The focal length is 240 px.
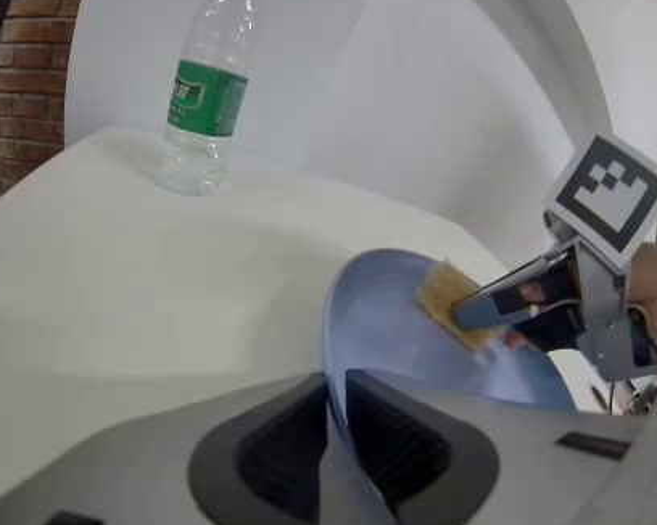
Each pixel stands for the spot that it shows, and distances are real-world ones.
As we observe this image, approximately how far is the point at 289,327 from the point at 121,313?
4.07 inches

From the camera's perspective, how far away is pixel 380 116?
570mm

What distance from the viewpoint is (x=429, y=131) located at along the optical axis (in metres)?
0.63

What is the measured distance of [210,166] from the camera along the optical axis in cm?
21.2

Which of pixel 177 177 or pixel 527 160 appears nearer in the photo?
pixel 177 177

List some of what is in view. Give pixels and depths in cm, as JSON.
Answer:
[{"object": "green label", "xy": [210, 76], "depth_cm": 15.1}, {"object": "sponge", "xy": [446, 292], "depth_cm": 21.6}]

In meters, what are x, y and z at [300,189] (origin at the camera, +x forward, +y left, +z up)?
(0.348, 0.042, 0.109)

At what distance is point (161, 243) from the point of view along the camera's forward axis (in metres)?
0.16

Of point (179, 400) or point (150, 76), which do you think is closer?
point (179, 400)

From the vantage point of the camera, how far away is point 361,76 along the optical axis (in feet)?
1.61

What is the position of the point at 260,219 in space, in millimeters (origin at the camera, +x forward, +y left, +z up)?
(243, 71, 44)

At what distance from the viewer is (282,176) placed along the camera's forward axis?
360 mm

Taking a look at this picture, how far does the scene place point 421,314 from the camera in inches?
8.65

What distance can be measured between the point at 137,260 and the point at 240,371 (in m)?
0.10

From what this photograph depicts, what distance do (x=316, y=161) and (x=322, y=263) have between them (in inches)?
18.27

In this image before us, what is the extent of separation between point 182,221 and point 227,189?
0.09m

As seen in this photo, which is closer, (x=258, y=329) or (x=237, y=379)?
(x=237, y=379)

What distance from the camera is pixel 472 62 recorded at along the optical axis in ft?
1.67
